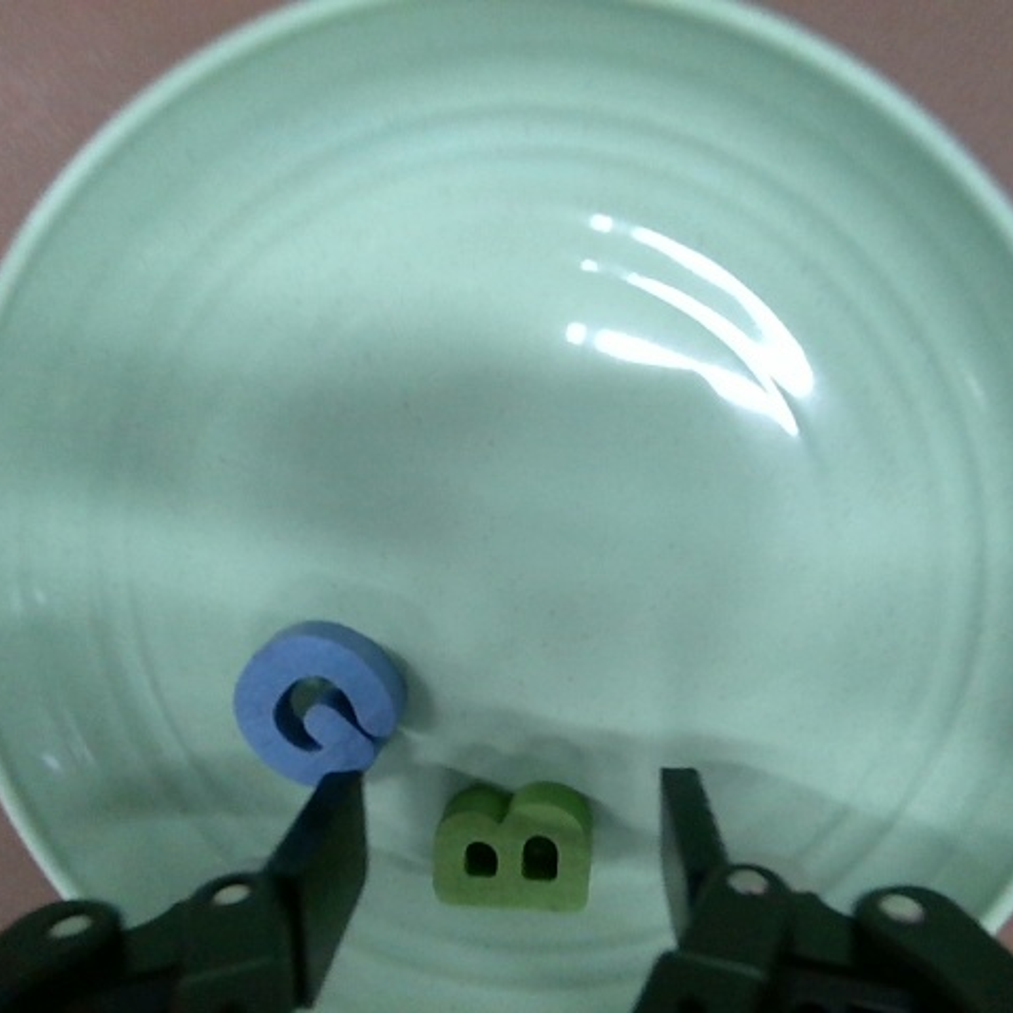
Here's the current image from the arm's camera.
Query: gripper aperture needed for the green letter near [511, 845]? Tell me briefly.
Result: Looks like 2.1 centimetres.
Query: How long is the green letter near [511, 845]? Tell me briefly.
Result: 3.0 centimetres end to end.
